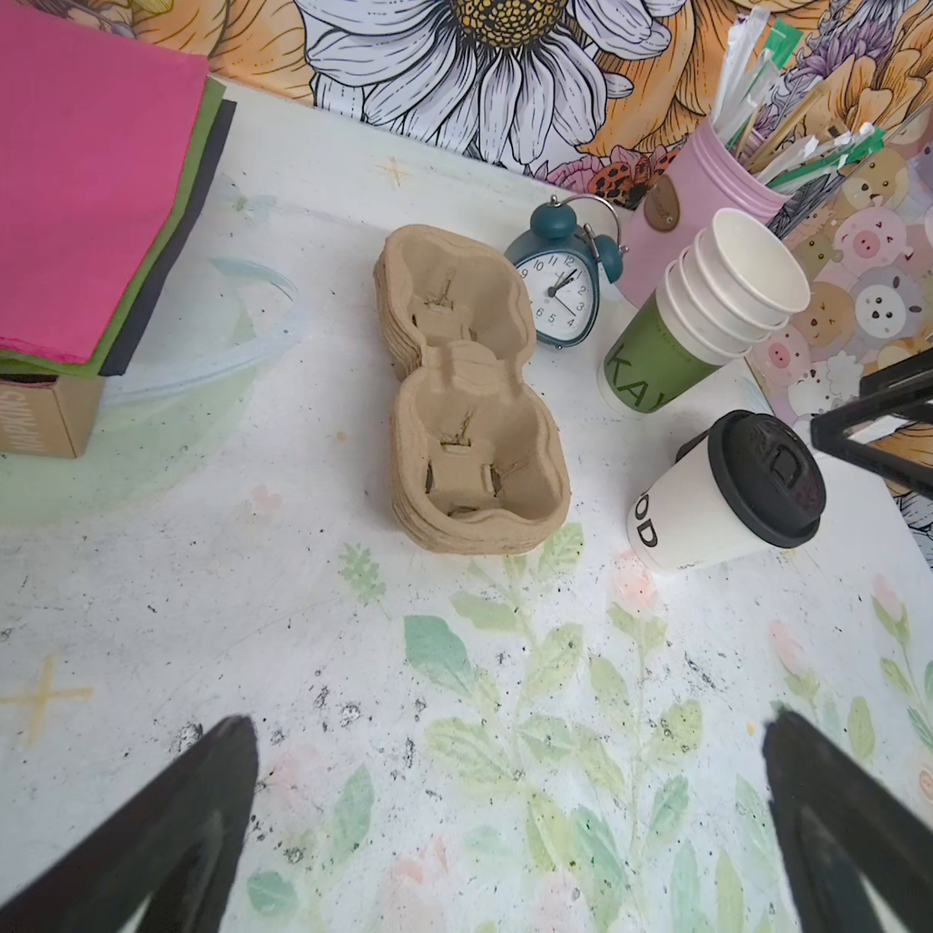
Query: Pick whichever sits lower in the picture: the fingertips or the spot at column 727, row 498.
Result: The fingertips
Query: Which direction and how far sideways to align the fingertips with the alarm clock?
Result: 4 centimetres right
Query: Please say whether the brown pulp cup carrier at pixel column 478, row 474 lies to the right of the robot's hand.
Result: No
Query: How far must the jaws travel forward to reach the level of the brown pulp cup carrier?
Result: About 24 centimetres
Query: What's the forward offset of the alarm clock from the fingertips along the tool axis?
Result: About 36 centimetres
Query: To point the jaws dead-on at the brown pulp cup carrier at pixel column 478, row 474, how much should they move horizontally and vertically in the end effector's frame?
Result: 2 centimetres left; 8 centimetres down
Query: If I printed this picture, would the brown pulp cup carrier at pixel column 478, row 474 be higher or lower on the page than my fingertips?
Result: Higher
